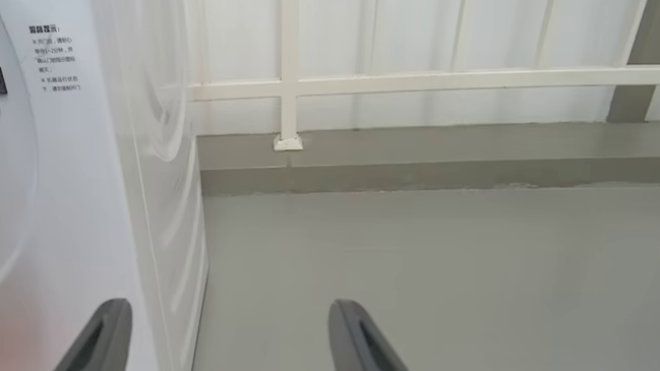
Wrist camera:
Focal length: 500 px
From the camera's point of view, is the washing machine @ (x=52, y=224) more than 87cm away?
no

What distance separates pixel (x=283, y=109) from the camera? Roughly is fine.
114cm from the camera.

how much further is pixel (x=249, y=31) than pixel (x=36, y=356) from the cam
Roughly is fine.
Around 72cm deeper.

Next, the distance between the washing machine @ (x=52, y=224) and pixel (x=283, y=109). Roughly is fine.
~80cm

